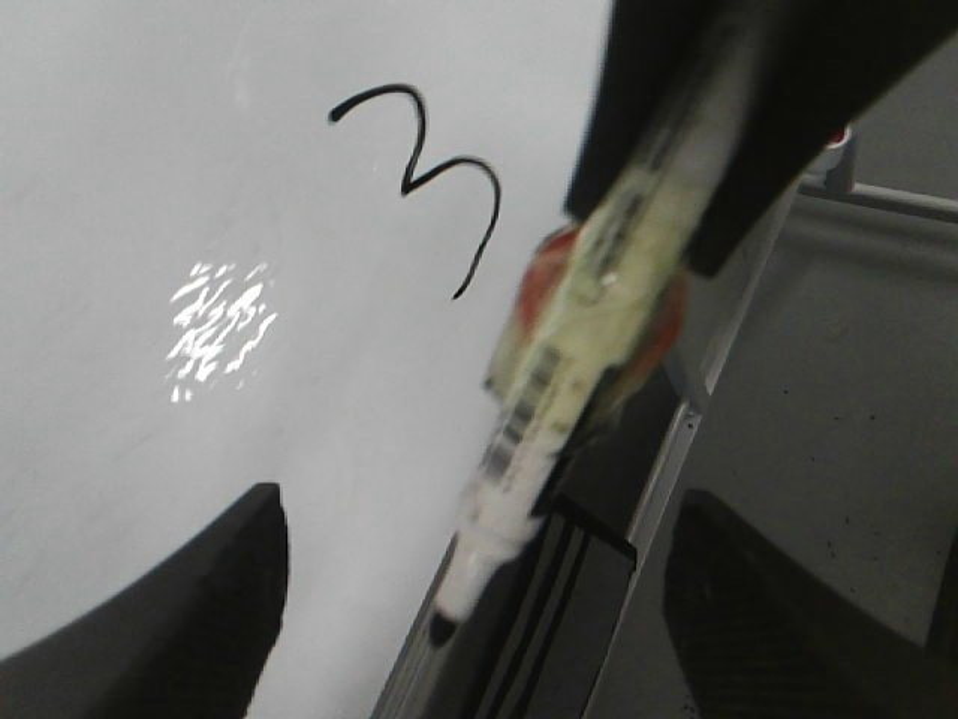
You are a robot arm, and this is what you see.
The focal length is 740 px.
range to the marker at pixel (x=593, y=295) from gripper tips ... 4.2 cm.
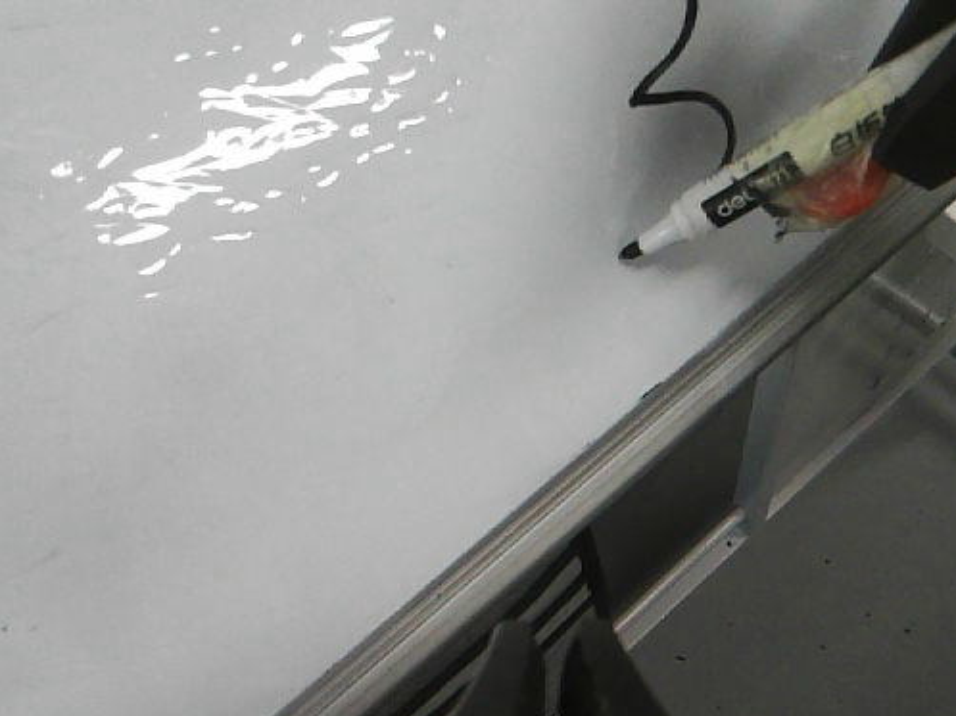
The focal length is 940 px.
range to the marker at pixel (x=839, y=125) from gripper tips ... 17.2 cm.
